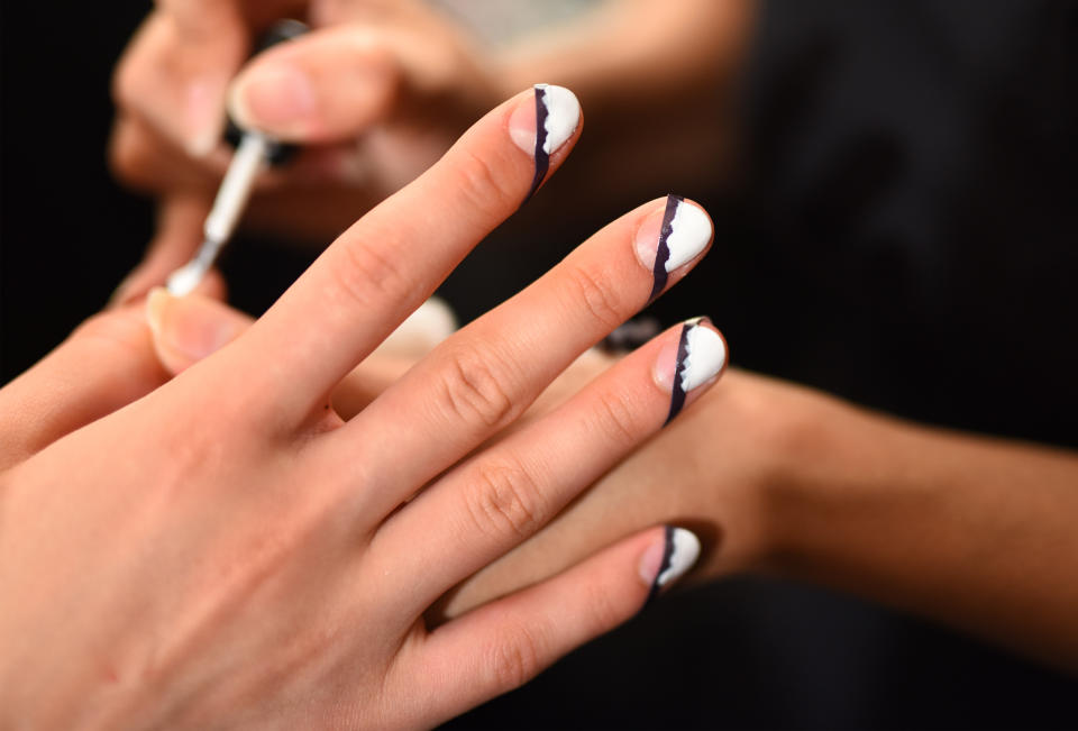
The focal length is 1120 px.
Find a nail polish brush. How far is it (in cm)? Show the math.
Position in the image: (235, 182)
Edge pixels: (183, 294), (300, 23)
Size in pixels = √((300 - 183)² + (294 - 23)²) = 295 px
Real size ≈ 5.8 cm
Depth = focal length × real size / size in pixels = 1120 × 5.8 / 295 = 22.0 cm
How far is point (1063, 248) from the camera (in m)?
0.239
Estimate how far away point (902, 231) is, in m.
0.259
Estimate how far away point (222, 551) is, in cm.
15.8
